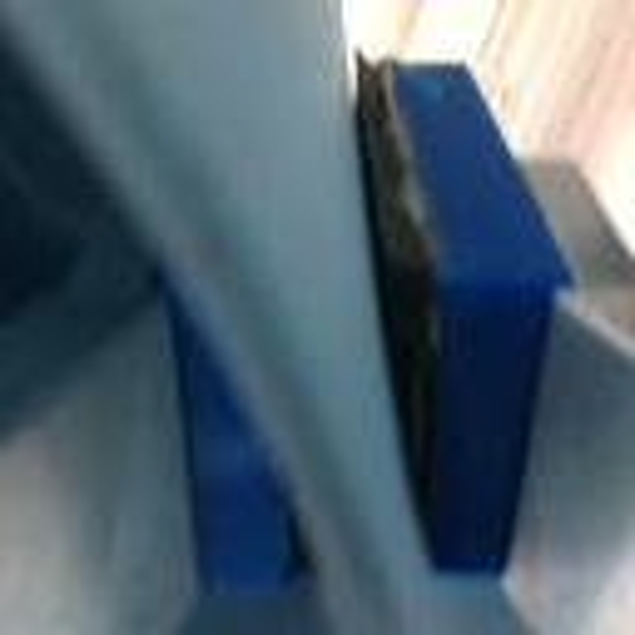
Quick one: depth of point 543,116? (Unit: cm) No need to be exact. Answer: 65cm
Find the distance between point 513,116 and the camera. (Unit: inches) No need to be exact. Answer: 25in
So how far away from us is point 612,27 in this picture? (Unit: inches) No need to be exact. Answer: 25in
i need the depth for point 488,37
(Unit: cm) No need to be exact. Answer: 62cm
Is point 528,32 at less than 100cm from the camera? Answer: Yes
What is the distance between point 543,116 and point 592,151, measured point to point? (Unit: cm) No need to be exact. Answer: 7cm
